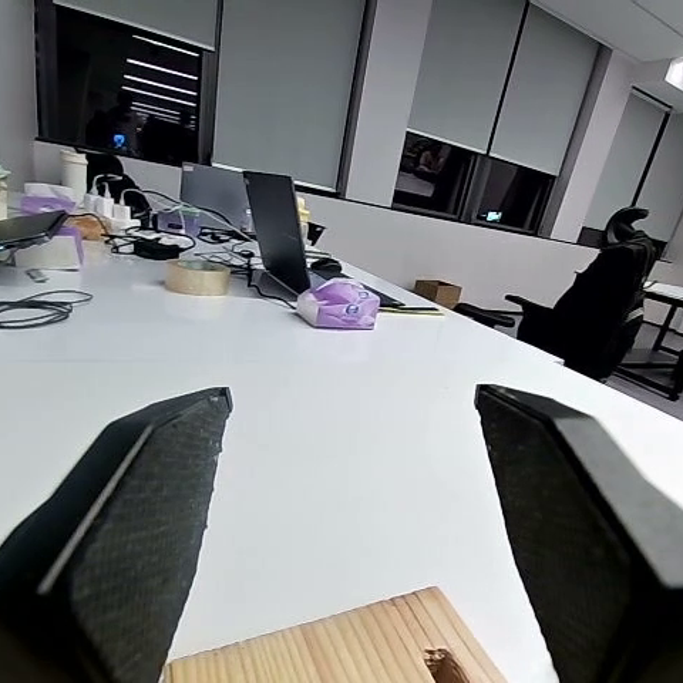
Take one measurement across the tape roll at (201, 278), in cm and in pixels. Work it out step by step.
Real size ~ 10.9 cm
Edges: (165, 278), (229, 278)
Apparent size = 229 - 165 = 64 px
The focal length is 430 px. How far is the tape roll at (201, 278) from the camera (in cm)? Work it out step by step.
Depth = focal length * real size / apparent size = 430 * 10.9 / 64 = 73.2 cm
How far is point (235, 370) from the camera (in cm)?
49.2
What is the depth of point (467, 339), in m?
0.825
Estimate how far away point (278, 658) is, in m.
0.179
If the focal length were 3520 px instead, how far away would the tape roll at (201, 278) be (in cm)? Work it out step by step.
Depth = focal length * real size / apparent size = 3520 * 10.9 / 64 = 599.5 cm
